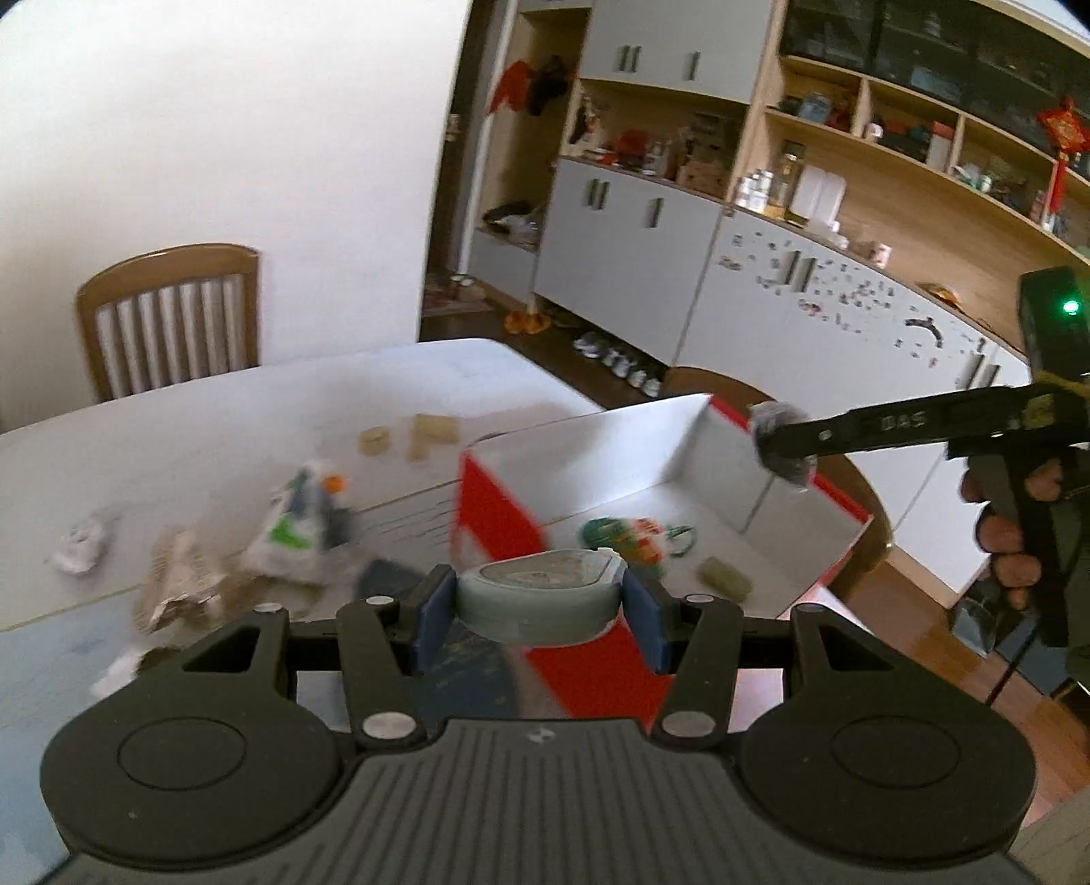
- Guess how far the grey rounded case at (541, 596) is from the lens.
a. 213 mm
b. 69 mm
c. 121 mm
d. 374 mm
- c.
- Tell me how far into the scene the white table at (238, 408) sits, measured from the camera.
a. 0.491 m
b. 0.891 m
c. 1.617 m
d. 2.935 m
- a.
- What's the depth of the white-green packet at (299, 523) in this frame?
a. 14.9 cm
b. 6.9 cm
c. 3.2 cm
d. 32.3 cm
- d.
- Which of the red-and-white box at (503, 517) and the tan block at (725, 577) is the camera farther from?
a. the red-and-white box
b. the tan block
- b.
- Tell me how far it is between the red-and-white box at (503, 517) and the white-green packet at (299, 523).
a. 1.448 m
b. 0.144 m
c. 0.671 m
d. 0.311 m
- b.
